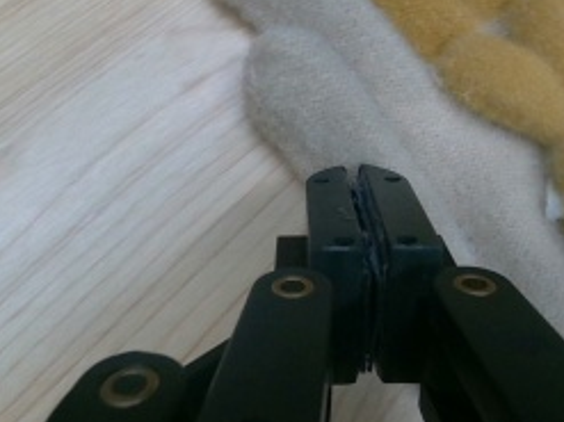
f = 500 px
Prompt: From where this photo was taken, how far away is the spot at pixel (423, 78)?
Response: 11.9 centimeters

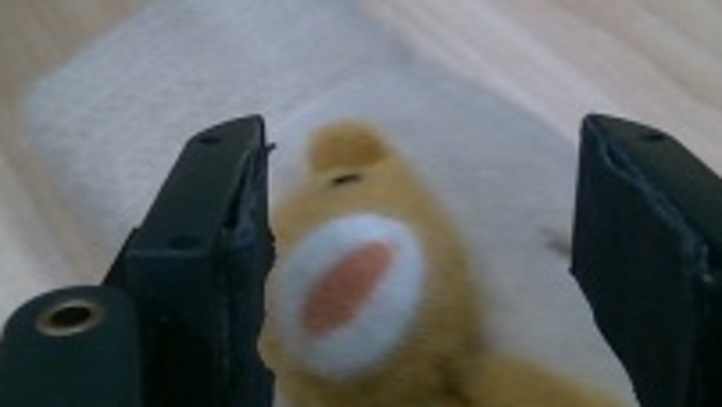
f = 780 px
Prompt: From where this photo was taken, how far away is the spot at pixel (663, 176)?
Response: 8.3 centimeters

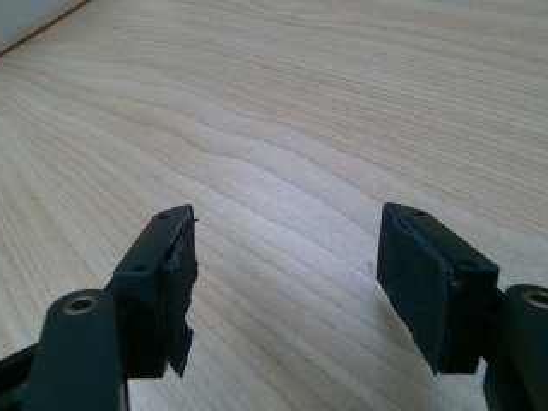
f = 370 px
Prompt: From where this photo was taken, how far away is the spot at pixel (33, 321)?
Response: 13.4 centimeters

